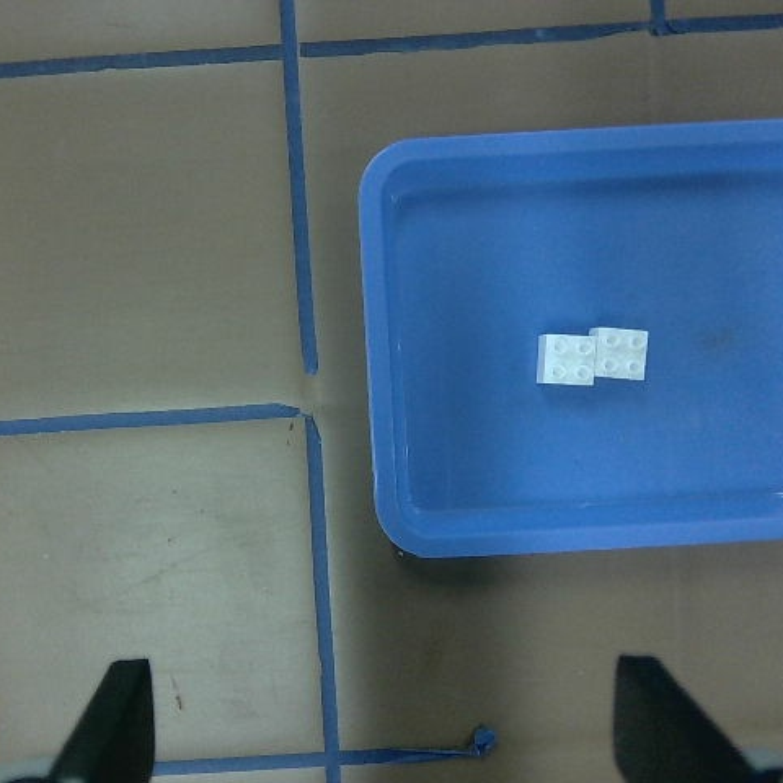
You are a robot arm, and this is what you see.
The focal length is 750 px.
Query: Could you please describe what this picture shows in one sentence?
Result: A top-down view shows two small white toy bricks in a blue tray, which sits on a brownish surface marked with strips of blue tape, with dark gripper fingers visible at the bottom edge.
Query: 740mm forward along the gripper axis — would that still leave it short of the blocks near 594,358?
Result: No
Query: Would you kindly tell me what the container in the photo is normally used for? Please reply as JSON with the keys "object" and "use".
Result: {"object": "tray", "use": "holding, sorting or carrying small items"}
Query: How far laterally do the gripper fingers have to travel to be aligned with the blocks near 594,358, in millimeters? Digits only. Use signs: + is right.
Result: 160
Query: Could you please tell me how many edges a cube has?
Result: Twelve edges.
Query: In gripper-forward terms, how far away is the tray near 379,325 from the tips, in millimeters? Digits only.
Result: 329
